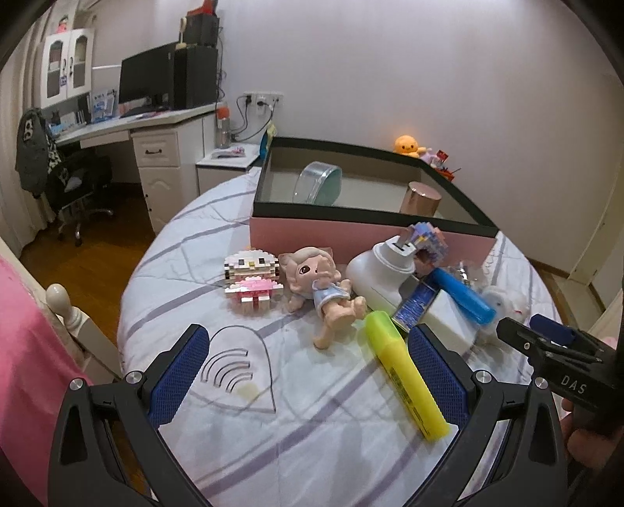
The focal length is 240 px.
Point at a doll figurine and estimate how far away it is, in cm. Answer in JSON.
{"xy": [312, 277], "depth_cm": 17.0}
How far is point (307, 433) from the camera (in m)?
0.109
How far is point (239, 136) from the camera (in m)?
1.344
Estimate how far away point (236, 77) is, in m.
1.111
